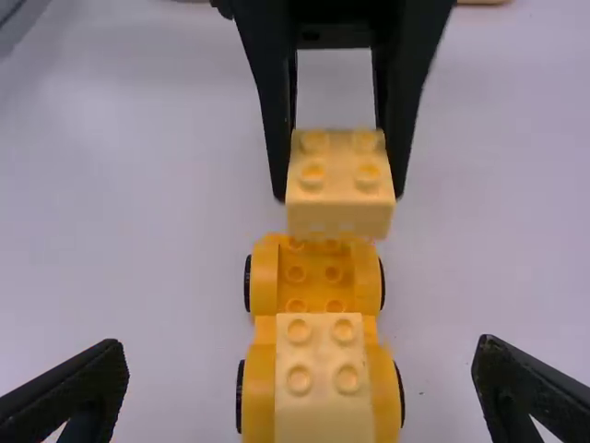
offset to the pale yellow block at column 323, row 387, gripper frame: Right 1 centimetre, then down 3 centimetres, then forward 1 centimetre
